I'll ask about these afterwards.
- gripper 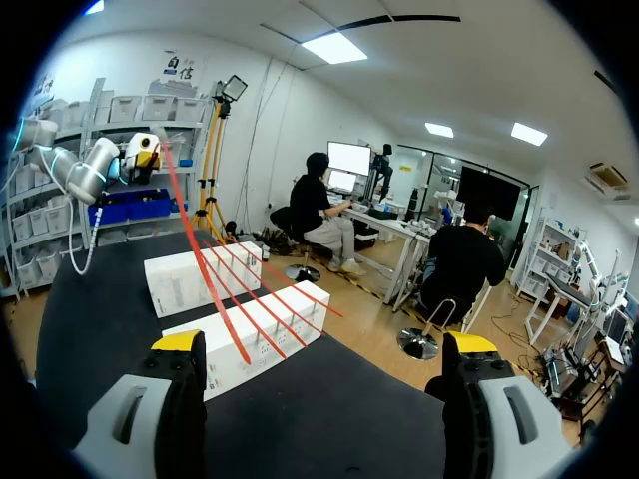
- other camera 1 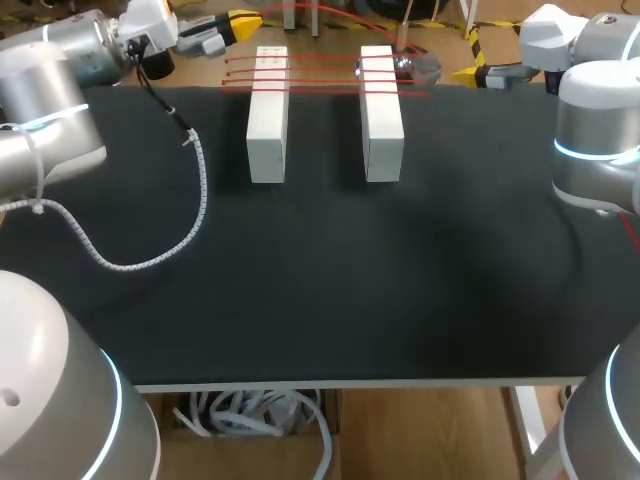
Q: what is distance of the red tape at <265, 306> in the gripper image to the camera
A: 1.0 feet
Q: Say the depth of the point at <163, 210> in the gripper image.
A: 4.7 feet
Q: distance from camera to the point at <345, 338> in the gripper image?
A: 4.6 feet
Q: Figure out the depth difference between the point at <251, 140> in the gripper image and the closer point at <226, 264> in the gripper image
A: 6.6 feet
